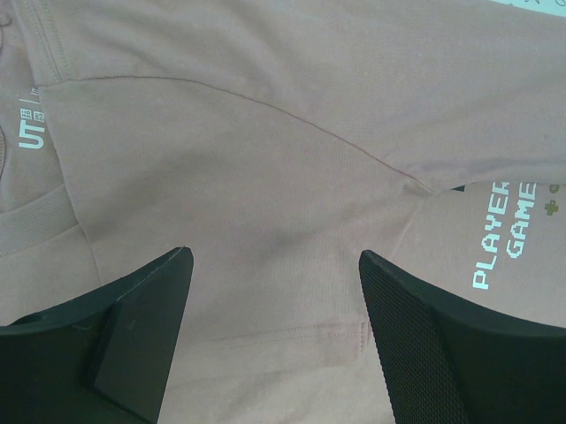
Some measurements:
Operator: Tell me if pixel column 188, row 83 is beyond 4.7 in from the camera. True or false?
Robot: true
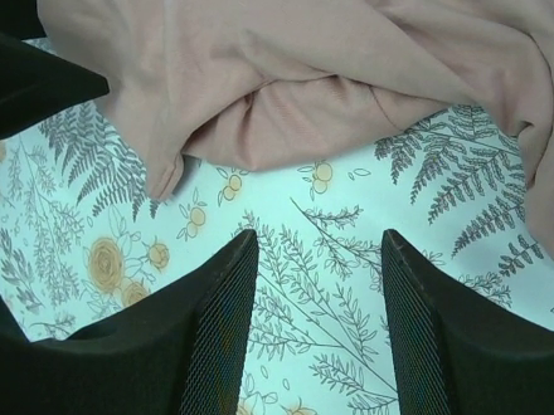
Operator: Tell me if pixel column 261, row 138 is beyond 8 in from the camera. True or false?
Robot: true
